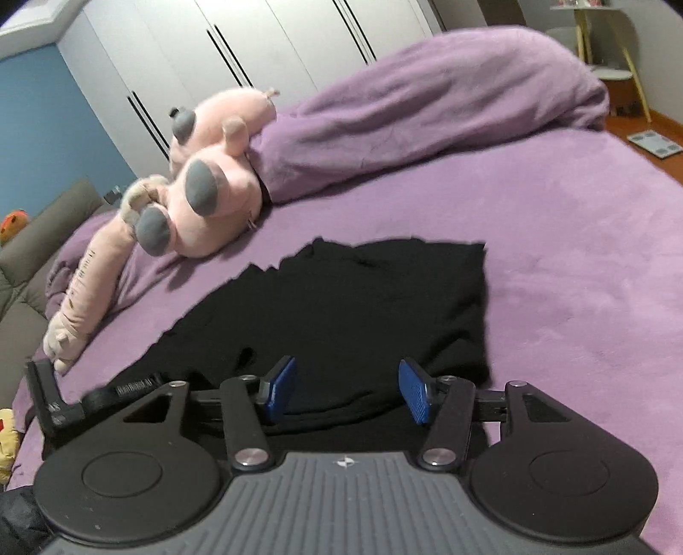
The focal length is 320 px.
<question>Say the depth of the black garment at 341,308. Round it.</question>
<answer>31 cm</answer>
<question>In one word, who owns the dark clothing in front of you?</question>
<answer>I can't tell who owns it from the photo.</answer>
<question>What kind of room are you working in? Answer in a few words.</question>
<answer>A bedroom</answer>
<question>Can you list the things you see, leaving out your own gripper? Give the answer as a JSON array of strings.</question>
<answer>["black garment", "purple bed", "purple blanket", "pink plush toys", "long stuffed toy", "grey headboard", "white cabinets with black handles", "blue wall", "small table"]</answer>
